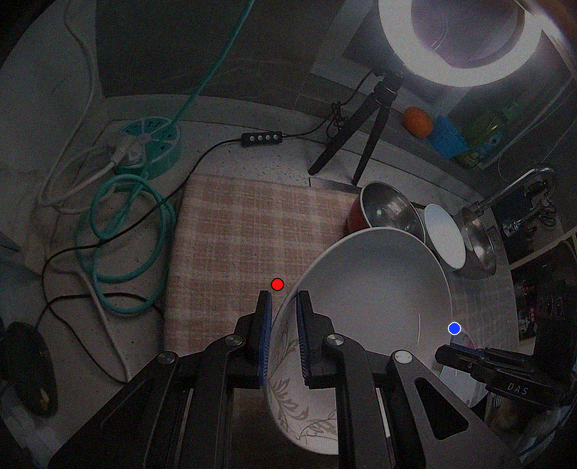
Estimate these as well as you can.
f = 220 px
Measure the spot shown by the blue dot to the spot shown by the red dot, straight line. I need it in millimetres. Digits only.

283

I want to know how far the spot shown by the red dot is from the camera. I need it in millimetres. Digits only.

222

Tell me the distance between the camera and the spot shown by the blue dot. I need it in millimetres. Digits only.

246

